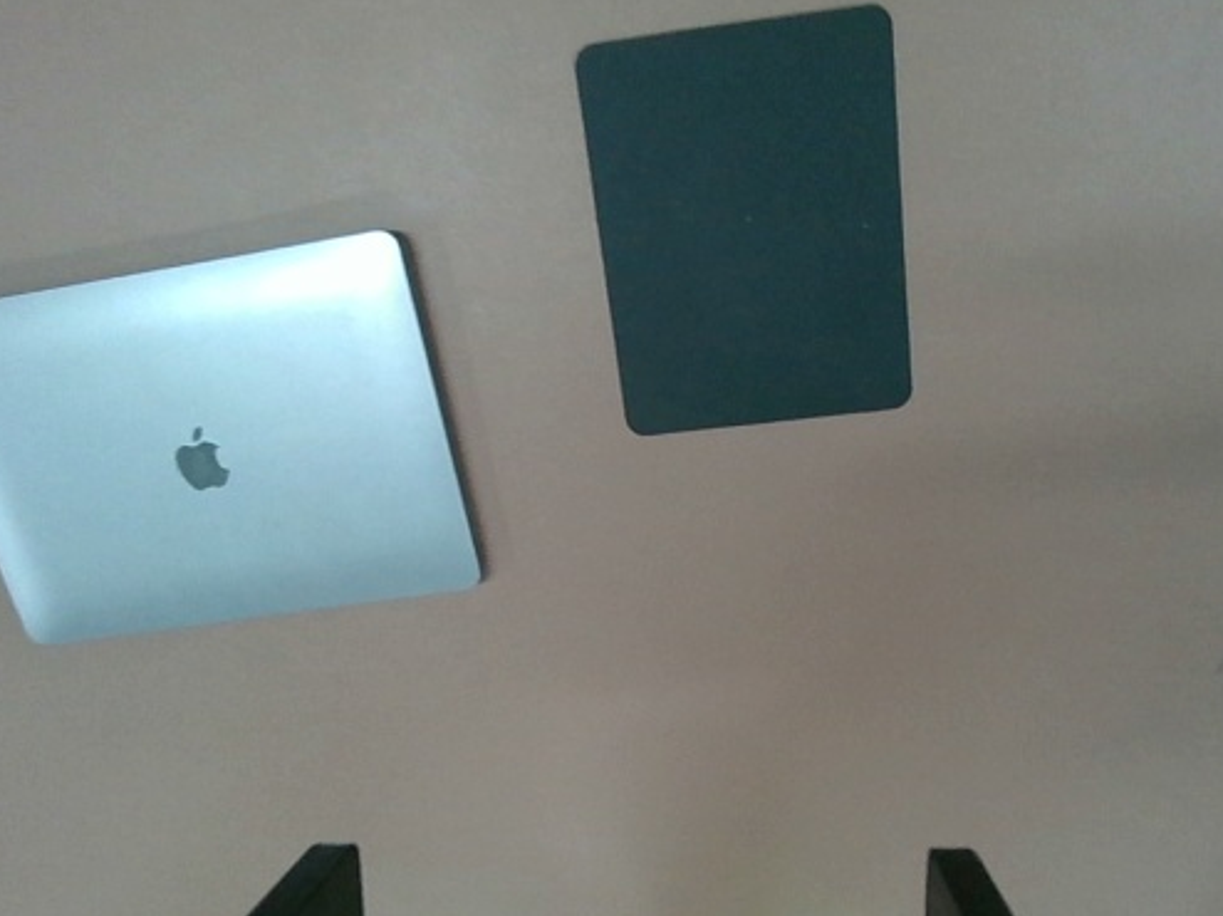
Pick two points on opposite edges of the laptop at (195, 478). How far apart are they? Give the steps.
Physical size ≈ 21.5 cm
Edges: (158, 269), (220, 620)
Apparent size = √((220 − 158)² + (620 − 269)²) = 356 px
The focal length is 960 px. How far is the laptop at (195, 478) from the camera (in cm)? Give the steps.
Distance = focal length × physical size ÷ apparent size = 960 × 21.5 ÷ 356 = 58.0 cm
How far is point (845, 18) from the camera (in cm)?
48.5
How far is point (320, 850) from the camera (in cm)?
14.6
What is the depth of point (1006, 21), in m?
0.484
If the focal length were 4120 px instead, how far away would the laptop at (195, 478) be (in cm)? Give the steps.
Distance = focal length × physical size ÷ apparent size = 4120 × 21.5 ÷ 356 = 248.8 cm
